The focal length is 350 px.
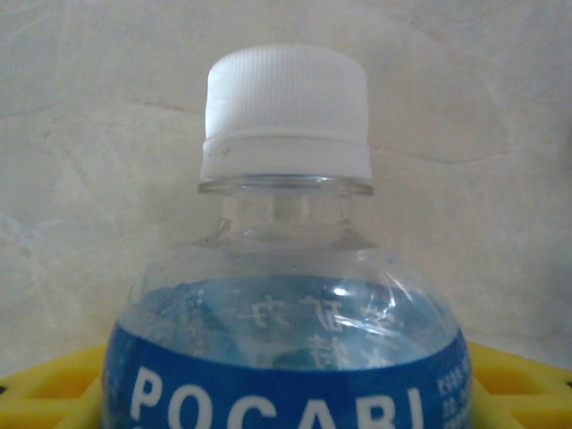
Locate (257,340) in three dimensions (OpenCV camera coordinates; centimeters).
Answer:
(-0.4, 2.0, 5.6)

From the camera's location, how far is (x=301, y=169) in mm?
77

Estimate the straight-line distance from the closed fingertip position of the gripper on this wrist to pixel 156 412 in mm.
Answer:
45

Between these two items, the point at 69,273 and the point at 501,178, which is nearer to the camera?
the point at 69,273

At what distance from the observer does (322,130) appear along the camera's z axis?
7.7cm

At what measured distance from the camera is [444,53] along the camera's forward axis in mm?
110

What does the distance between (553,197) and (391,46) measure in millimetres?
78

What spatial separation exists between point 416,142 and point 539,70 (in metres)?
0.05

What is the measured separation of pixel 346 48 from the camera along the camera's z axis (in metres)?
0.10

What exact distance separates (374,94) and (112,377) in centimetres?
9.8

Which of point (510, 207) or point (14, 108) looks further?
point (510, 207)

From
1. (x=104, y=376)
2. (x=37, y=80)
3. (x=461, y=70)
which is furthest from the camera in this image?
(x=461, y=70)

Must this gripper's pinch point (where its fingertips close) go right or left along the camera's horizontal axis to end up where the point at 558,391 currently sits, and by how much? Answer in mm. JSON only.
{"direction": "right", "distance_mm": 47}

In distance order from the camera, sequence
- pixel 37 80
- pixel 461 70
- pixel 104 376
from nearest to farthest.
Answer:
1. pixel 104 376
2. pixel 37 80
3. pixel 461 70

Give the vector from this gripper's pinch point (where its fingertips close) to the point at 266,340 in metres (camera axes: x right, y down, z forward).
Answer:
(-0.003, -0.015, -0.037)

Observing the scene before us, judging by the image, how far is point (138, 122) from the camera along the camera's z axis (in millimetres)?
91

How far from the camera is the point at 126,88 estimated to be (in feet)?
0.30

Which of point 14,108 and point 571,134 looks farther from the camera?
point 571,134

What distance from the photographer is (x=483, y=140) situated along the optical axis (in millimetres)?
114

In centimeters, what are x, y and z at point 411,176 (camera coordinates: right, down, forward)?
(4.1, -1.2, 10.9)

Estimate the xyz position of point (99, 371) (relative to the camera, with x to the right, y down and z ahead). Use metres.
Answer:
(-0.036, 0.031, 0.070)

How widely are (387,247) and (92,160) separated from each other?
86 mm

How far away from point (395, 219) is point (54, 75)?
0.331 feet

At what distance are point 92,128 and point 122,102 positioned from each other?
0.033 ft

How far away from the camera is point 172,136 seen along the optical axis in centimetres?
9.3

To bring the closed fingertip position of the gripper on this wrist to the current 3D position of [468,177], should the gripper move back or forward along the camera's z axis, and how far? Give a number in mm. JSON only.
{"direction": "forward", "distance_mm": 21}

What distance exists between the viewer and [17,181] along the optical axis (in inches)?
3.36
